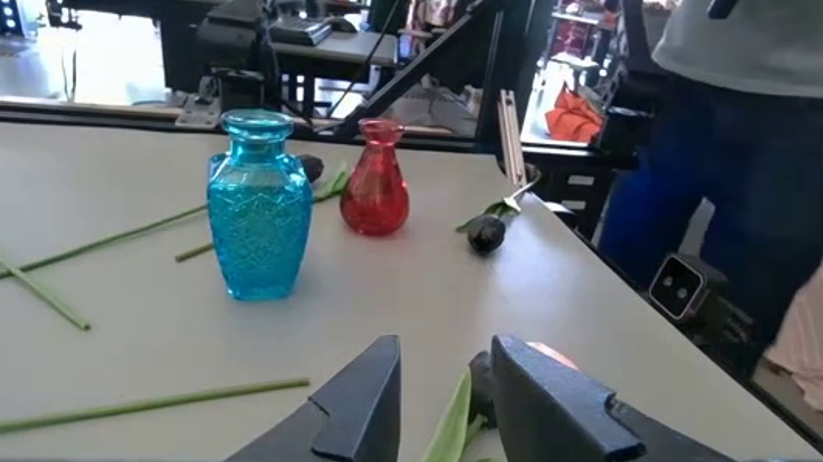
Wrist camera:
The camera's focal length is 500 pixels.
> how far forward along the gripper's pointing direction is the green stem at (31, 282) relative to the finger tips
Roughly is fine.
~23 centimeters
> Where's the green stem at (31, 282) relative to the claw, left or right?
Left
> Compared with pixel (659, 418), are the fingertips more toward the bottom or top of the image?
Top
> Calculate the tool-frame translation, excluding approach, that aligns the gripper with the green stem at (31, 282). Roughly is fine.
27 centimeters left and 7 centimeters down
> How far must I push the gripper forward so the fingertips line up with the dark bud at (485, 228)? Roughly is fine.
~37 centimeters
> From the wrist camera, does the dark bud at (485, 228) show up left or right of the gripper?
Right
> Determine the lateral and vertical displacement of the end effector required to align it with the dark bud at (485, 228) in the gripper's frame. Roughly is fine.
7 centimeters right and 6 centimeters down
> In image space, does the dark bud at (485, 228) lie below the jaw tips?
No
